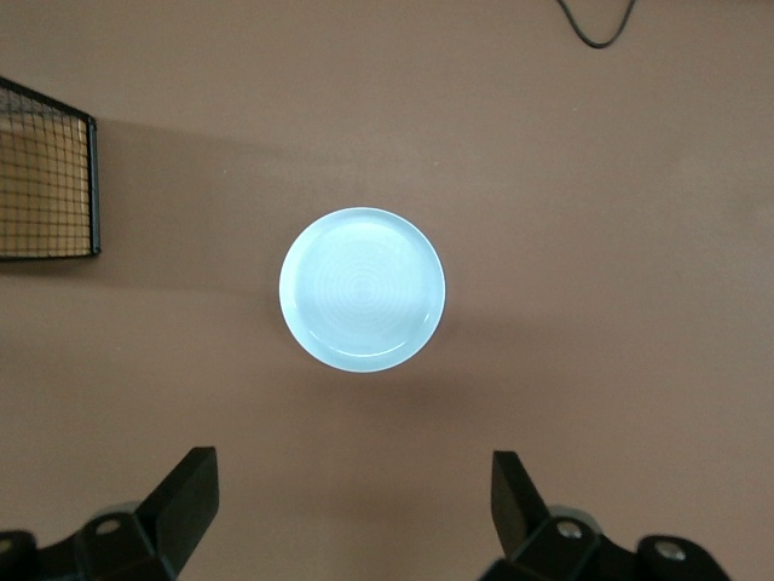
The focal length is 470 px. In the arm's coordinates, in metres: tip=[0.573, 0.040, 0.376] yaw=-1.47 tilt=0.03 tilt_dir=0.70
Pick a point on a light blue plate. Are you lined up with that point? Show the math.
Light blue plate: pixel (360, 279)
Going straight down, the gripper lands at: (383, 314)
Offset right in the picture ≈ -0.025 m
Offset up in the picture ≈ 0.042 m
Picture right, in the arm's axes = (cos(yaw), sin(yaw)) = (cos(-1.47), sin(-1.47)) = (0.101, -0.995)
Picture up, in the arm's axes = (-sin(yaw), cos(yaw)) = (0.995, 0.101)
Move = offset right · picture right + offset up · picture up = -0.025 · (0.101, -0.995) + 0.042 · (0.995, 0.101) = (0.039, 0.029) m
Goal = tip + move = (0.573, 0.040) + (0.039, 0.029) = (0.612, 0.069) m
Length of the move = √(0.039² + 0.029²) = 0.049 m
Lined up (within 0.02 m)? 0.049 ≥ 0.02, so no
